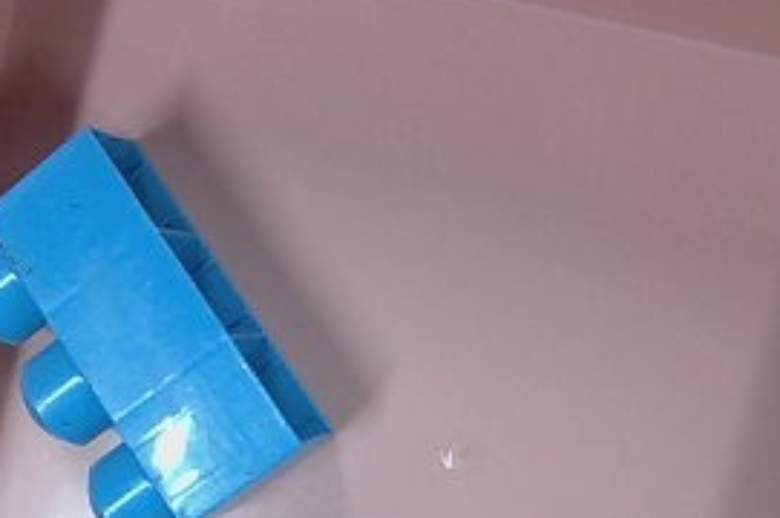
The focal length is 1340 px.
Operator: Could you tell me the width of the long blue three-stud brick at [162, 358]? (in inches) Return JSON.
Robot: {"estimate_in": 2.3}
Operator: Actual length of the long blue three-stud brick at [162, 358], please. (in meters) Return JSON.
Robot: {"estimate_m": 0.093}
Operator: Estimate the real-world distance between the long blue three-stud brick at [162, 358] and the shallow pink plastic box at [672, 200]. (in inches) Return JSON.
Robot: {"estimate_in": 5.0}
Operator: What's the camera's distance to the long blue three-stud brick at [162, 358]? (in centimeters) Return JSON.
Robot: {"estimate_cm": 32.0}
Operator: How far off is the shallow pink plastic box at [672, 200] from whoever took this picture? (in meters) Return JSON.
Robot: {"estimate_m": 0.318}
